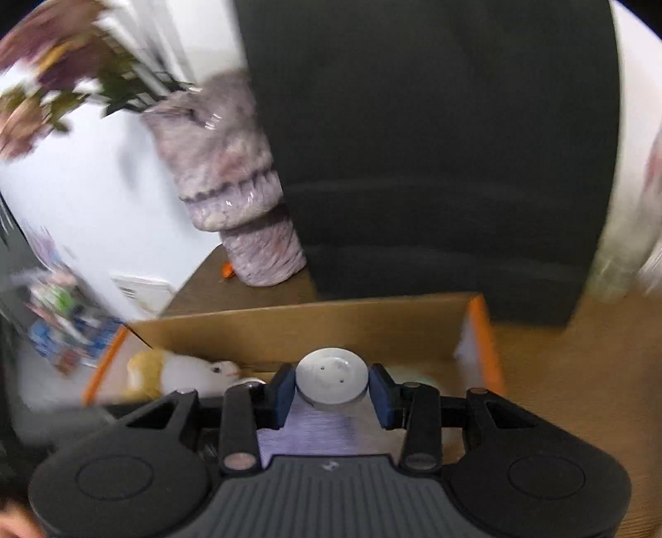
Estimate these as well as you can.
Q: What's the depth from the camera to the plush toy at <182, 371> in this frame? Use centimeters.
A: 23 cm
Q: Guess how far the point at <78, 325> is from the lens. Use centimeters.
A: 128 cm
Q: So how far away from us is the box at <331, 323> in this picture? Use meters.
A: 0.22 m
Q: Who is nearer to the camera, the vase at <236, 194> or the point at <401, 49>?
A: the point at <401, 49>
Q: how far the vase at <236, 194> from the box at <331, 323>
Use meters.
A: 0.15 m
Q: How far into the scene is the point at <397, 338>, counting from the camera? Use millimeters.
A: 218 mm
